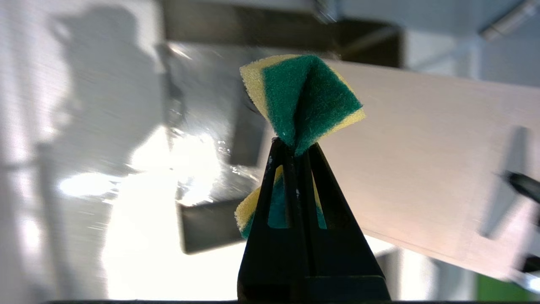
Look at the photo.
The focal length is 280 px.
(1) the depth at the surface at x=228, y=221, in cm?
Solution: 46.7 cm
